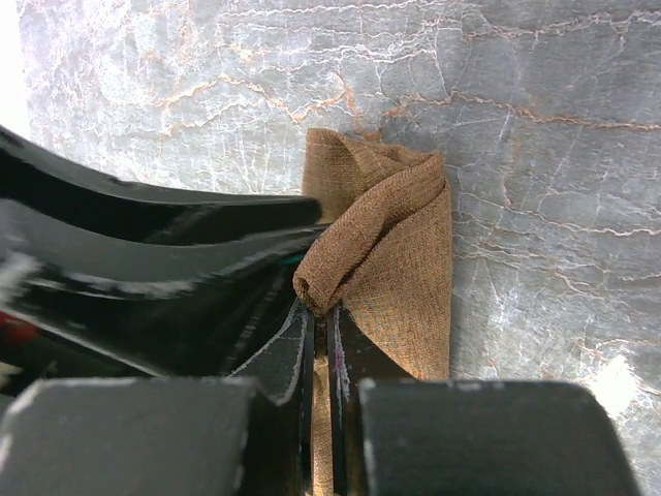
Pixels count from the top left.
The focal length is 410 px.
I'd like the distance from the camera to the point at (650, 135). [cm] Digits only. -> 12.9
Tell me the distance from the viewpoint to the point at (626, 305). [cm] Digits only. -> 14.3
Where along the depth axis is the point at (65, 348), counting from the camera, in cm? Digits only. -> 9.3
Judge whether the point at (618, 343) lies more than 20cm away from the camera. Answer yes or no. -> No
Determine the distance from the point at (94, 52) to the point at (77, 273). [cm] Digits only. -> 35.9
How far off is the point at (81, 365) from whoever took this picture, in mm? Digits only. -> 97
